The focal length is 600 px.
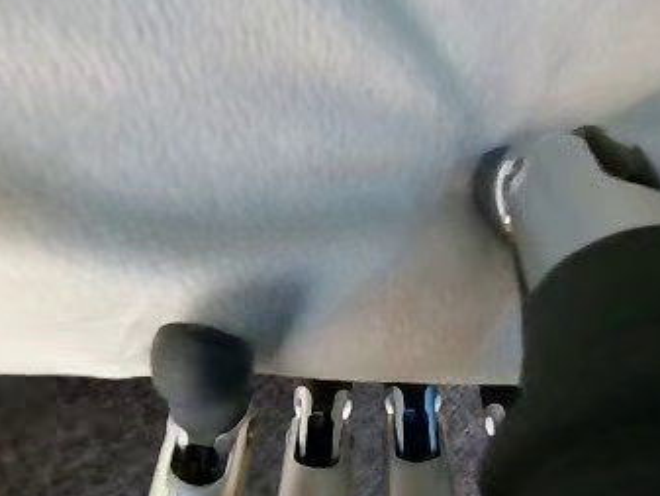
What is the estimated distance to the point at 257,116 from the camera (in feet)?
0.266

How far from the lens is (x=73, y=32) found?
0.073m

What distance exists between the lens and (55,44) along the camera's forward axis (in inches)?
2.87

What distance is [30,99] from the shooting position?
0.075 meters

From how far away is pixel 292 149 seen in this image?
0.085 m

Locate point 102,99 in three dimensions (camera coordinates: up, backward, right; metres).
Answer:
(0.018, -0.077, -0.027)

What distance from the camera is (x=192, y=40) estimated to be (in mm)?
75

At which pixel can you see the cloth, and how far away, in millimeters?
(234,65), 77 millimeters

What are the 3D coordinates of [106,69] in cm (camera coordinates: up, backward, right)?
(2.1, -7.5, -2.6)

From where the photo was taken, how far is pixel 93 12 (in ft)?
0.236

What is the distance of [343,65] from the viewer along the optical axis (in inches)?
3.12

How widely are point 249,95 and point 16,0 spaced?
2.6cm
